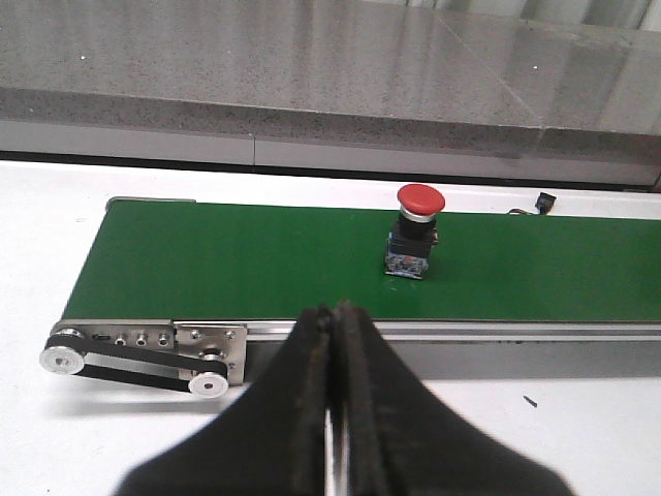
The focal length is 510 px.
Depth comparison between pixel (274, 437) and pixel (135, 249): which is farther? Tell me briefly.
The more distant is pixel (135, 249).
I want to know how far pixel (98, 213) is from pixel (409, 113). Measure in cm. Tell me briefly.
They're about 39.1 cm apart.
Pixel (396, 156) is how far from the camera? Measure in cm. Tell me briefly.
68.3 cm.
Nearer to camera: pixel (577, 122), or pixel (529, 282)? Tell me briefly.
The closer one is pixel (529, 282).
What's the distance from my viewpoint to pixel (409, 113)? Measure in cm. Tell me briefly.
65.7 cm or so.
